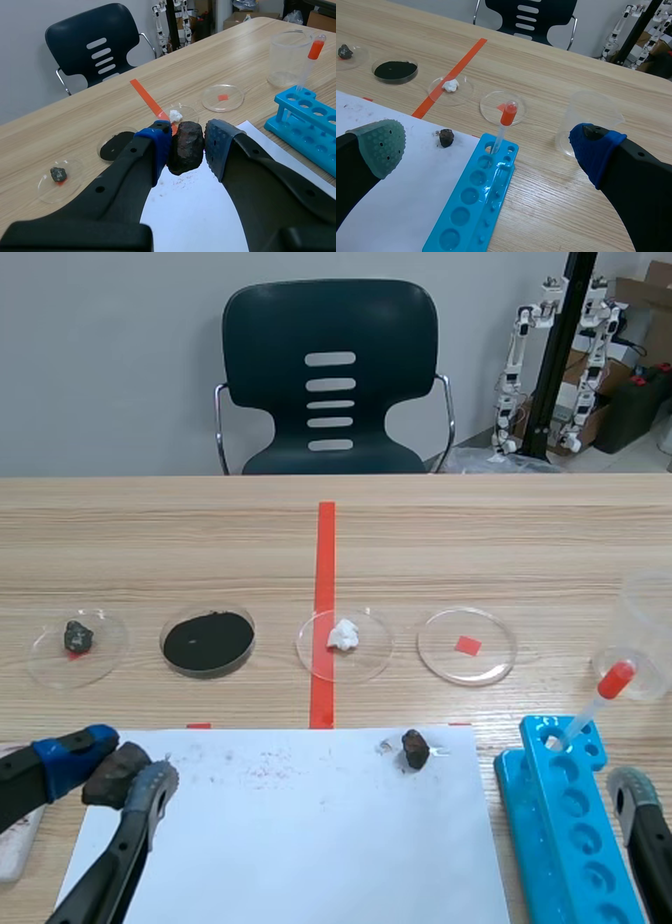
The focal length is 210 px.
Given point column 245, row 129 and the dark brown rock seen at column 184, row 154, the farther one from the lens is point column 245, row 129.
Point column 325, row 27 lies at roughly 1.023 m from the camera.
Point column 3, row 118 appears at a camera distance of 1.262 m.
For point column 200, row 53 versus point column 77, row 50, closer to the camera is point column 200, row 53.
Measured point to point, point column 194, row 18 and the dark brown rock seen at column 184, row 154 are 2.388 m apart.
Point column 266, row 119 appears at a camera distance of 0.385 m.
The z-distance from the camera to point column 194, row 18 is 2.182 m.
